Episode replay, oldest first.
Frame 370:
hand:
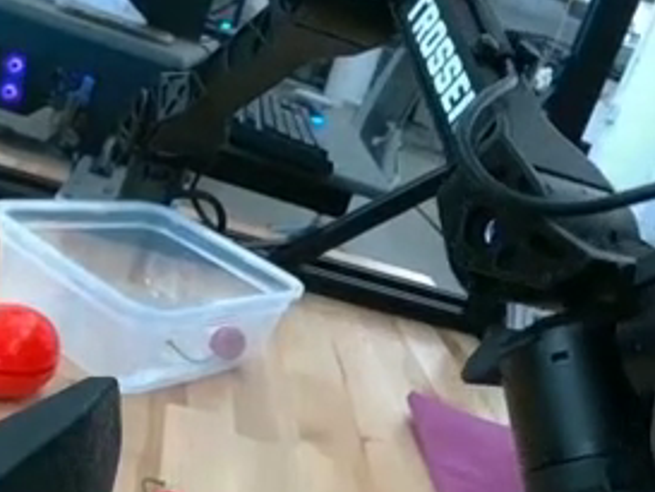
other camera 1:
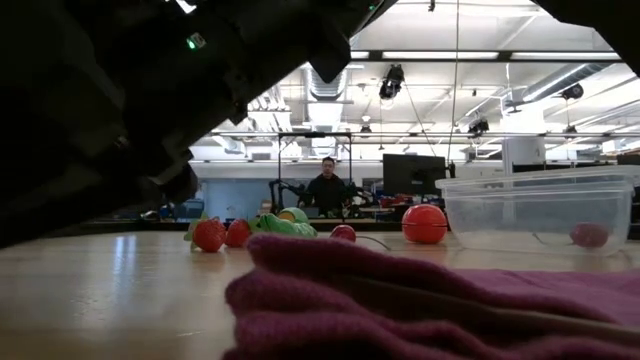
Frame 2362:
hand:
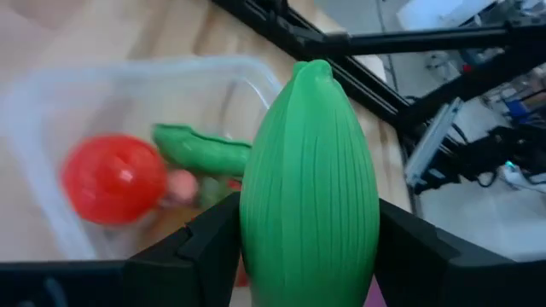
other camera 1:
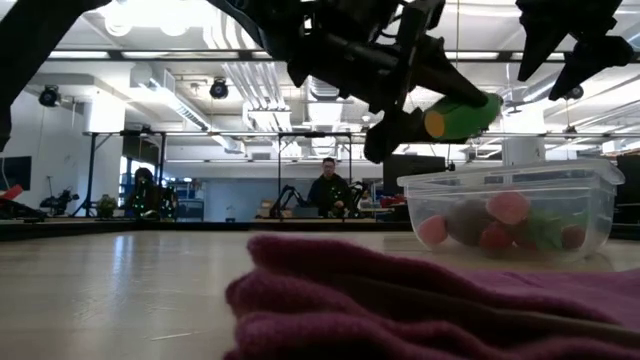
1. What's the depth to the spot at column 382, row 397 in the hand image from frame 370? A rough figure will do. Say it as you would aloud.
Sixty-one centimetres.
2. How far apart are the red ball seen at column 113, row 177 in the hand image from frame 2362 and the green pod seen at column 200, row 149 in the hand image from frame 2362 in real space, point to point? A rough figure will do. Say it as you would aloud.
Seven centimetres.
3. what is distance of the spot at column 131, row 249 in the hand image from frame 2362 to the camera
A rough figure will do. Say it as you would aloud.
Nineteen centimetres.
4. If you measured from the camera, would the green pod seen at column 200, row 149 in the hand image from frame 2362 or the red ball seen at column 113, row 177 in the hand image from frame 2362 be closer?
The red ball.
